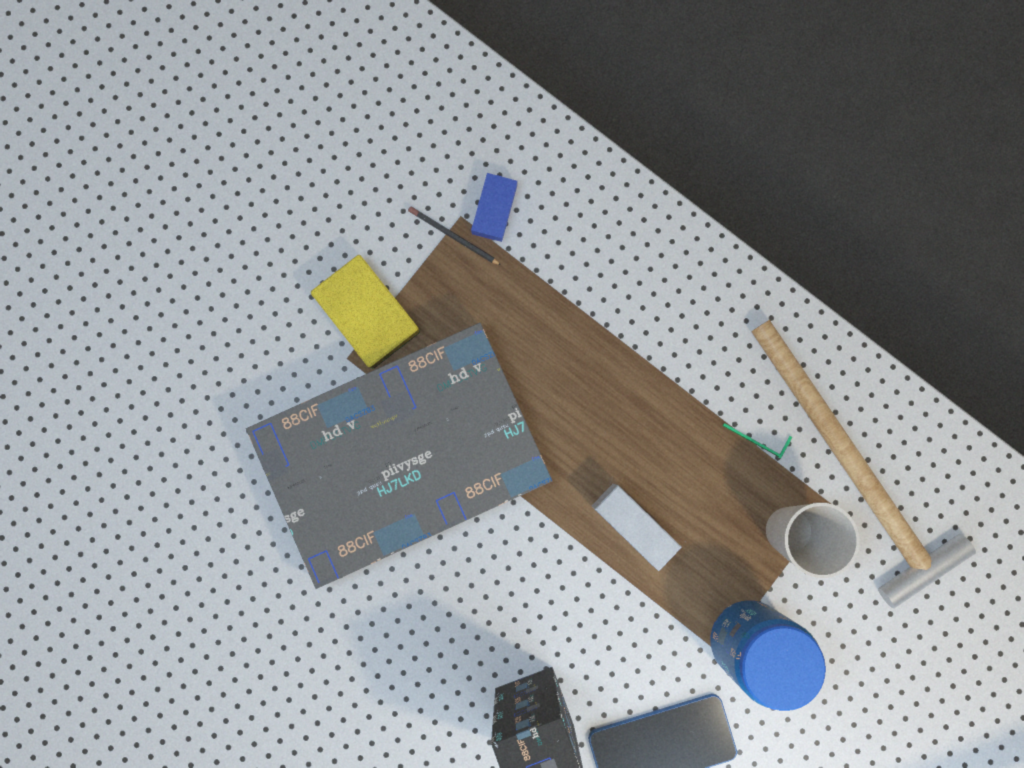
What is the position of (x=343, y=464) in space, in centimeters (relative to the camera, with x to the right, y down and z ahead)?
(-18.3, 8.7, 102.4)

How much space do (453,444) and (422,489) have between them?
0.059m

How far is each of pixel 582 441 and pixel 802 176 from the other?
3.226 feet

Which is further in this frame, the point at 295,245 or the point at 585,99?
the point at 585,99

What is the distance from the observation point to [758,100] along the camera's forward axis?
1813mm

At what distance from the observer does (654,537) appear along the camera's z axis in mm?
1015

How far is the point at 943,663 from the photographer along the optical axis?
106.0cm

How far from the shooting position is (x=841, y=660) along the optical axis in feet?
3.480

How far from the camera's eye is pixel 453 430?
3.366 ft

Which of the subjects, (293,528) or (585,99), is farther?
(585,99)

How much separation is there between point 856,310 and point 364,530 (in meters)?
1.155

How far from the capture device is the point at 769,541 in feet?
3.481

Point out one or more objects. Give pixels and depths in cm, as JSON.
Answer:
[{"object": "block", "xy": [636, 526], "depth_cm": 101.5}, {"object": "box", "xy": [398, 455], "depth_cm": 102.4}]

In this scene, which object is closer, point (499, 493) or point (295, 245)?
point (499, 493)

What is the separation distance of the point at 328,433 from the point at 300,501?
79 millimetres

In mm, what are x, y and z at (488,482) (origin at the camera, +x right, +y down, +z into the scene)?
(-25, 107, 1022)

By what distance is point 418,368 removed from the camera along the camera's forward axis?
103.1cm

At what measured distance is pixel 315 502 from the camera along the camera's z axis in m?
1.021
